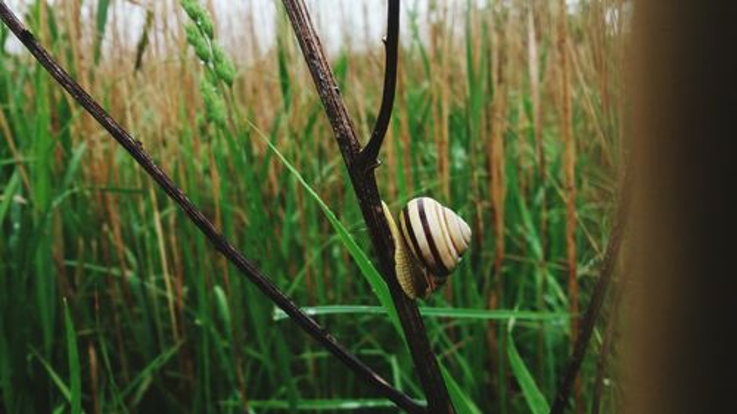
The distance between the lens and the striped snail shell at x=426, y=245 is 26 centimeters.
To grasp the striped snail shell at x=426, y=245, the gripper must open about 2 centimeters.
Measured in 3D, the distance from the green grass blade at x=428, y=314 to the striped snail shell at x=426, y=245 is 5 centimeters.
